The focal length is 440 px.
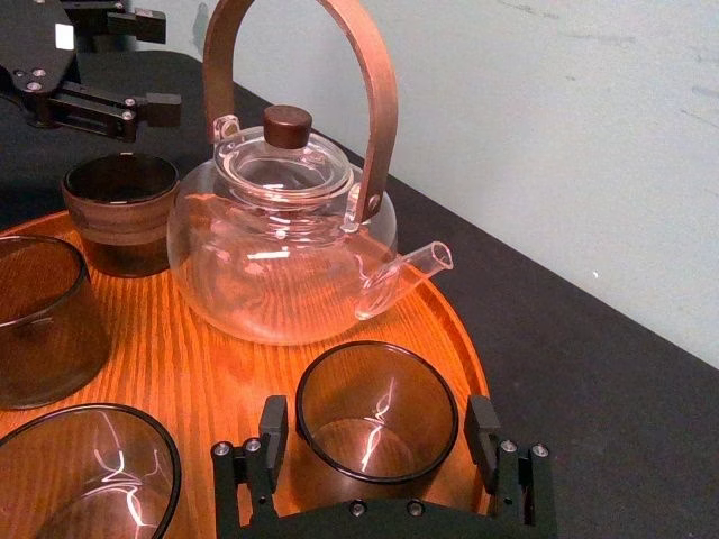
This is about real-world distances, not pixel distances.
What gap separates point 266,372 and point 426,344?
0.10 metres

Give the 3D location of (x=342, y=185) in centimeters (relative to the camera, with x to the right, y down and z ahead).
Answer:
(-1.1, -5.0, 24.3)

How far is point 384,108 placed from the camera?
196 mm

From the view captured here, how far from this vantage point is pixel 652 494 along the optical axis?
230 mm

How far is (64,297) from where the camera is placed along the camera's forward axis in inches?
7.70

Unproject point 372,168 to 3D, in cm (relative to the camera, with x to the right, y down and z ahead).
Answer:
(0.5, -5.1, 21.0)

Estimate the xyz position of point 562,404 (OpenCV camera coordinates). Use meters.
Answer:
(0.122, 0.078, 0.267)

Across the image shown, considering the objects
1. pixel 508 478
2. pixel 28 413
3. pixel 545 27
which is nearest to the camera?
pixel 508 478

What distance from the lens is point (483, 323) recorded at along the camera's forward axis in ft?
1.03

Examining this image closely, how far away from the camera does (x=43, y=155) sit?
406mm

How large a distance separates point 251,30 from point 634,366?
580 mm

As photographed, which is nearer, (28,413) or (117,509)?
(117,509)

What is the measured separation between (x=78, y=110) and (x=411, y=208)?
0.28 meters

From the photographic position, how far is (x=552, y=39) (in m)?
0.32

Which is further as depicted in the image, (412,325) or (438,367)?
(412,325)

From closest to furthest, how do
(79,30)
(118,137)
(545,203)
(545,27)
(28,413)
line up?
(28,413)
(118,137)
(79,30)
(545,27)
(545,203)

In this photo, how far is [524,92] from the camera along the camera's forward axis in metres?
0.35

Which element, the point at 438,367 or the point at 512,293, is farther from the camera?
the point at 512,293

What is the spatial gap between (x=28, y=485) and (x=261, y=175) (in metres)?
0.16

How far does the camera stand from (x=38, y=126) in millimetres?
231

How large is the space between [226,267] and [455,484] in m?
0.16

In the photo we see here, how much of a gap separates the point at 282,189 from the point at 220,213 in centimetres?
3.6

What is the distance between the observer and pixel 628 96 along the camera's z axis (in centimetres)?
30.1
